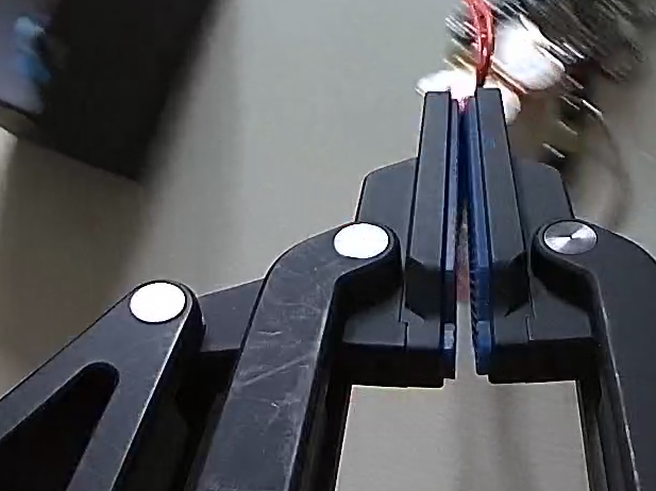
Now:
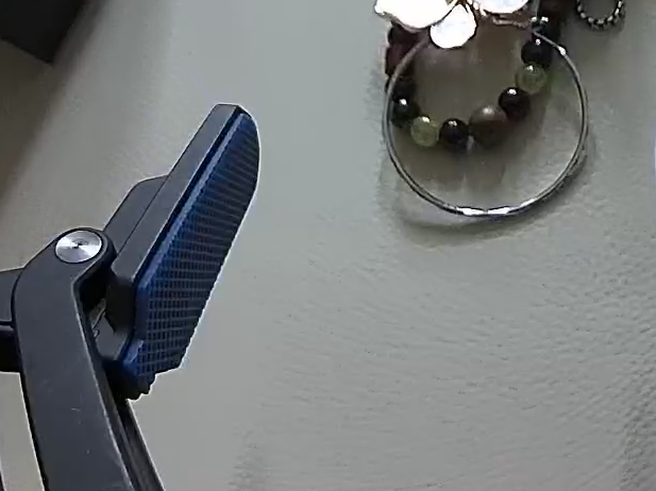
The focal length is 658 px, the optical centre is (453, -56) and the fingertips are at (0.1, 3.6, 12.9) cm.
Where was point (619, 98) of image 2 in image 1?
[649, 139]
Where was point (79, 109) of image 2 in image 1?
[169, 221]
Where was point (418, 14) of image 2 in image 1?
[460, 89]
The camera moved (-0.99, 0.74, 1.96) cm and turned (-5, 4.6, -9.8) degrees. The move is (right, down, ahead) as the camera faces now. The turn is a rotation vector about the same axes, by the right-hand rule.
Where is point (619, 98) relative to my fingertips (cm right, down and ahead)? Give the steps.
In image 1: (649, 139)
Lens distortion: too large to triangulate
Depth by eye ≈ 15.6 cm
Right of the camera ≈ 4.1 cm
Down from the camera ≈ 3.8 cm
Offset = (right, down, depth) - fingertips = (4.1, 3.8, 15.6) - (0.1, 3.6, 12.9) = (4.0, 0.2, 2.7) cm
Would the fingertips close on that exact spot? no
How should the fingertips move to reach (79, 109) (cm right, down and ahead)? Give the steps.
In image 1: (169, 221)
Lens distortion: too large to triangulate
Depth by eye ≈ 17.9 cm
Right of the camera ≈ -11.9 cm
Down from the camera ≈ 5.2 cm
Offset = (right, down, depth) - fingertips = (-11.9, 5.2, 17.9) - (0.1, 3.6, 12.9) = (-12.0, 1.6, 5.0) cm
Would the fingertips close on that exact spot? no
